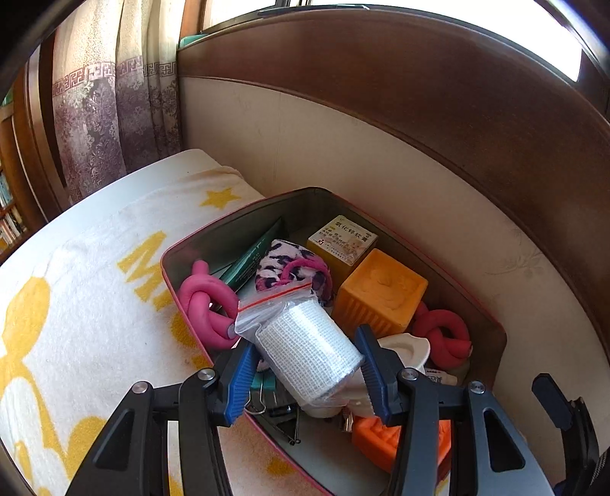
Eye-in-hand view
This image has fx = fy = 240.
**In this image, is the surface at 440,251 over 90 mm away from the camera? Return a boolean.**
true

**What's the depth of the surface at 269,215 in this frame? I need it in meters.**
I'd estimate 0.229 m.

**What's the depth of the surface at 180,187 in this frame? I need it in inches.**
About 12.3 in.

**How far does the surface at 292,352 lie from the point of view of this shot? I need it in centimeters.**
Around 8.9 cm.

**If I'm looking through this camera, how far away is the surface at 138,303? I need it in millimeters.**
About 187 mm.

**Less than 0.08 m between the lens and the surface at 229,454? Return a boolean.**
false

